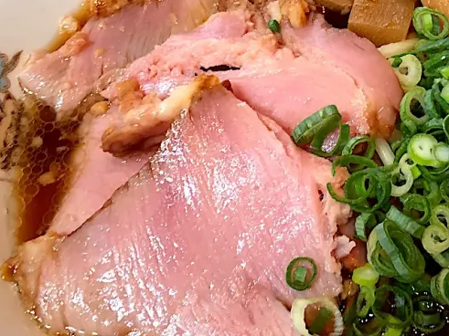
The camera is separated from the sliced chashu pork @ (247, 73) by 23.4 centimetres.
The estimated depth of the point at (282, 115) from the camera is 22.9 centimetres.
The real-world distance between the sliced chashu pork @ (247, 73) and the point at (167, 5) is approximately 3.5 centimetres.
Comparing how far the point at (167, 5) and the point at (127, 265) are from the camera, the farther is the point at (167, 5).
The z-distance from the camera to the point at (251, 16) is 25.3 centimetres.
